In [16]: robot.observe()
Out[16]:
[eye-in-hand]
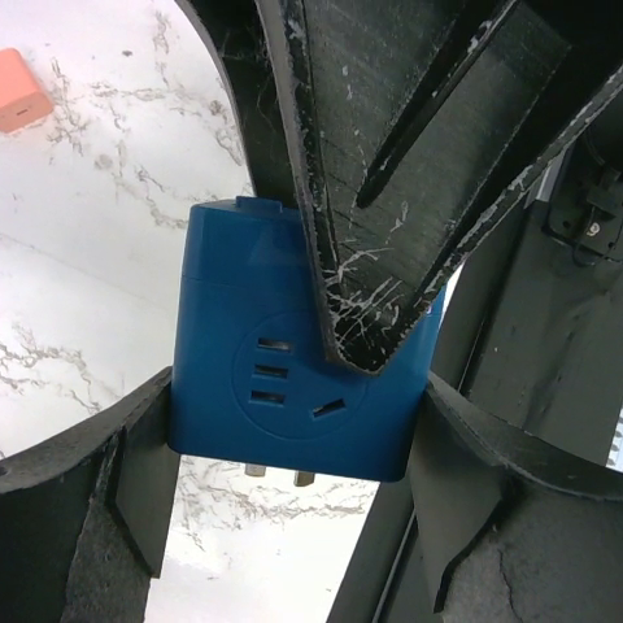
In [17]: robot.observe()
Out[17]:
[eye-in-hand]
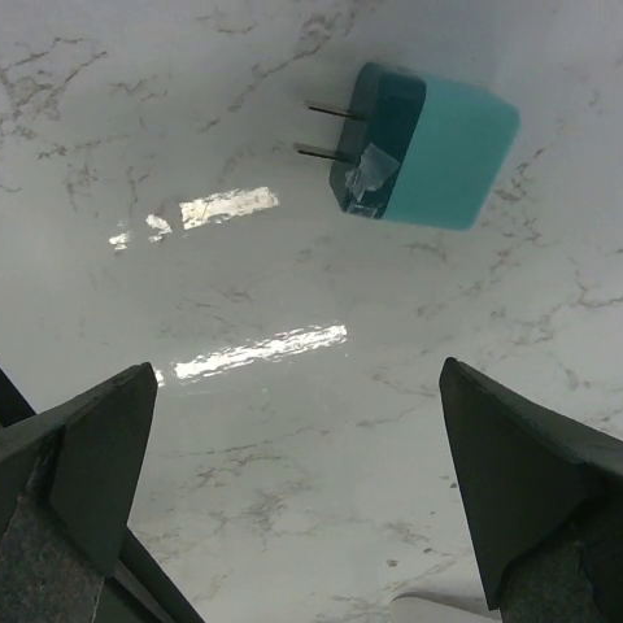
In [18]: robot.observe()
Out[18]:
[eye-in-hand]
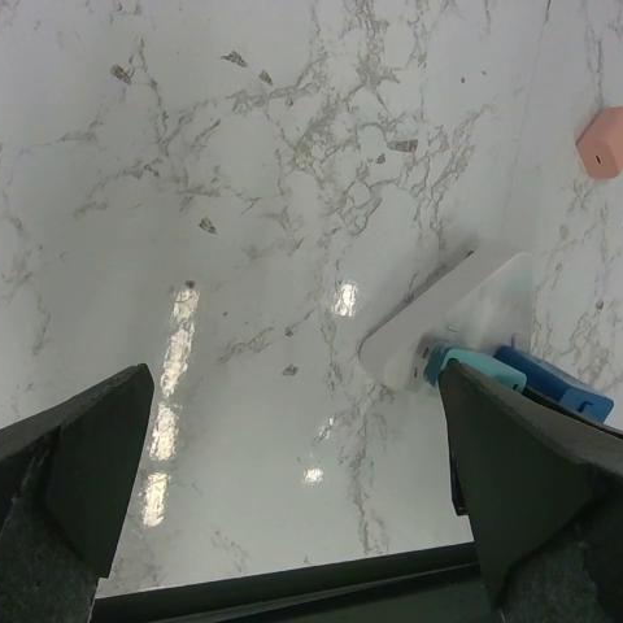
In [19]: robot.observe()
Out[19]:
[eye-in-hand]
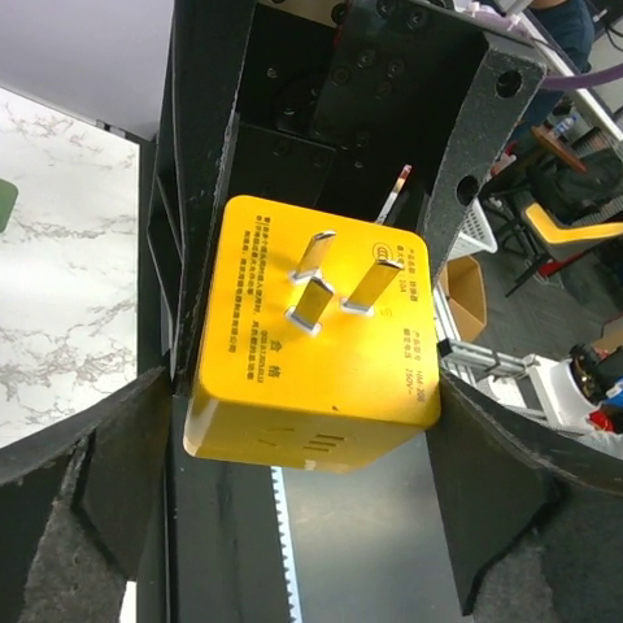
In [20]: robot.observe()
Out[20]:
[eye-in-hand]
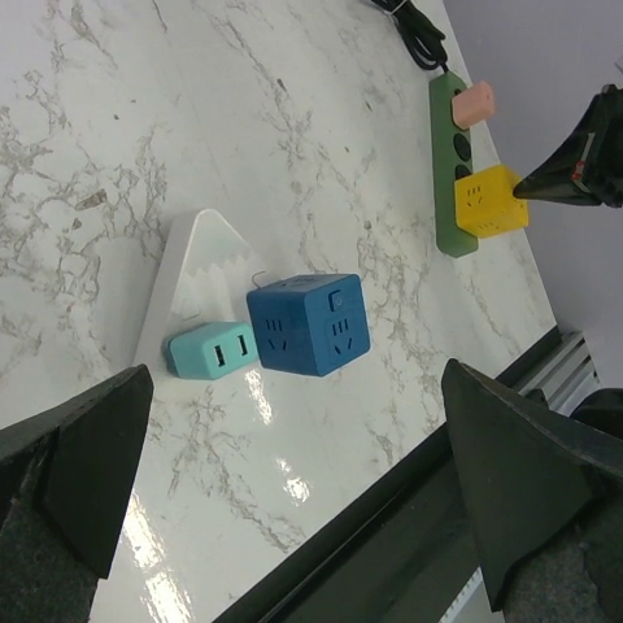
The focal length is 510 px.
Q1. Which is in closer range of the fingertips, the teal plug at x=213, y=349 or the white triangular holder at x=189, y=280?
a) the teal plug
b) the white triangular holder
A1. a

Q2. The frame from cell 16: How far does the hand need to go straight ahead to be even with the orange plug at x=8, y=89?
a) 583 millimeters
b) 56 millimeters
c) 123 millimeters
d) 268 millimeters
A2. d

